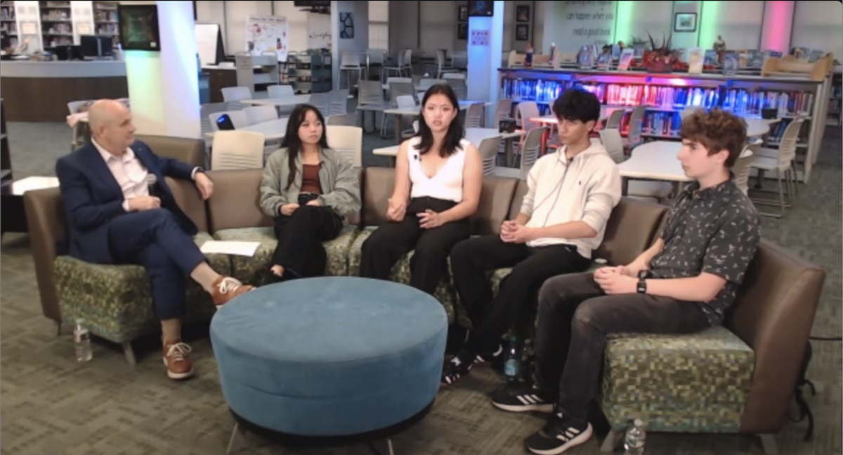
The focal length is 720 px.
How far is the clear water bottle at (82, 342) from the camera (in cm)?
353.3
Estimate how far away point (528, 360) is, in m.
3.33
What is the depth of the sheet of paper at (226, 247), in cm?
361.3
